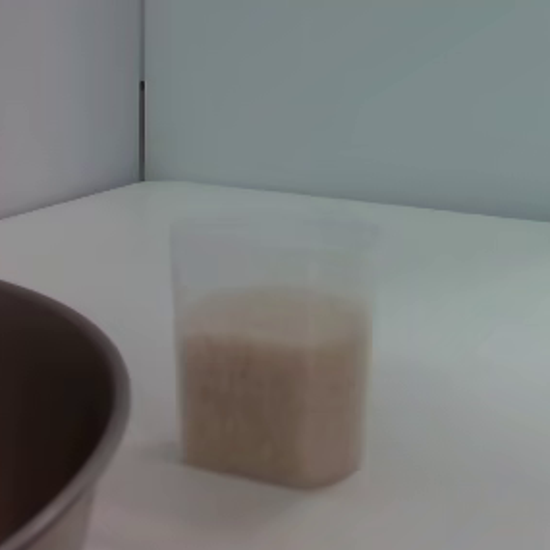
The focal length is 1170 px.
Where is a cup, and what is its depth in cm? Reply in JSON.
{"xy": [271, 288], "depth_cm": 35.5}
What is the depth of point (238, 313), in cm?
36.1
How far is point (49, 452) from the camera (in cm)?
32.6
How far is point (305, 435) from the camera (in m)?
0.362
